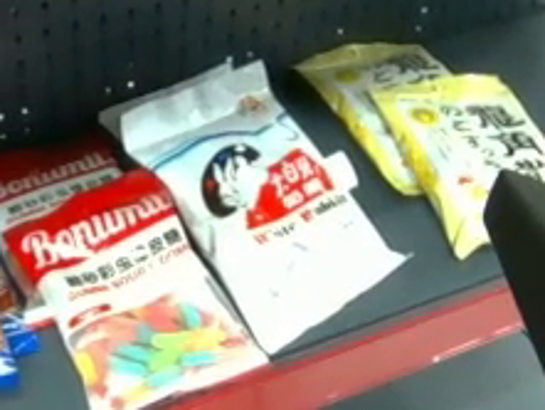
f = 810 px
Point to any snack bags. Answer none if you can't see it.

x=149, y=277

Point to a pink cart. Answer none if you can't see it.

none

